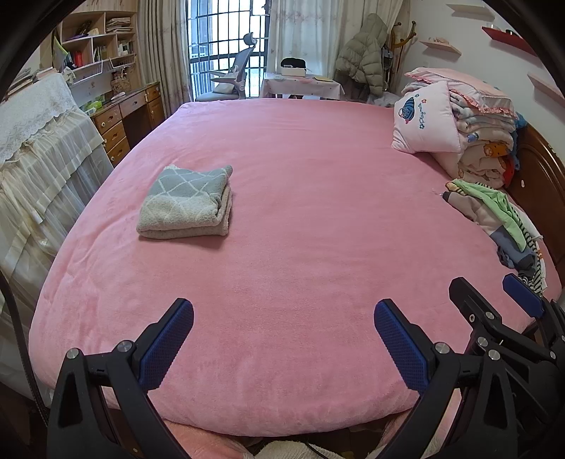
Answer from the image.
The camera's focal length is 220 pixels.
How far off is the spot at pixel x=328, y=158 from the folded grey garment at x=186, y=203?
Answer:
Close to 52.8 cm.
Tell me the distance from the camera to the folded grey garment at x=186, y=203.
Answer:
Approximately 44.7 cm.
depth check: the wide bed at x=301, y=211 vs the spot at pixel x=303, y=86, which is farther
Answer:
The spot at pixel x=303, y=86, by depth.
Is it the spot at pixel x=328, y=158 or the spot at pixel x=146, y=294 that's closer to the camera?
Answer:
Looks like the spot at pixel x=146, y=294.
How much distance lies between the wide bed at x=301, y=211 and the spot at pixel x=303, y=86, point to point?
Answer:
My estimate is 155.3 cm.
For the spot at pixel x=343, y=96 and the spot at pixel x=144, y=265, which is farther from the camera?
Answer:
the spot at pixel x=343, y=96
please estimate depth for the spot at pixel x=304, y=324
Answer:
About 34.7 cm from the camera.
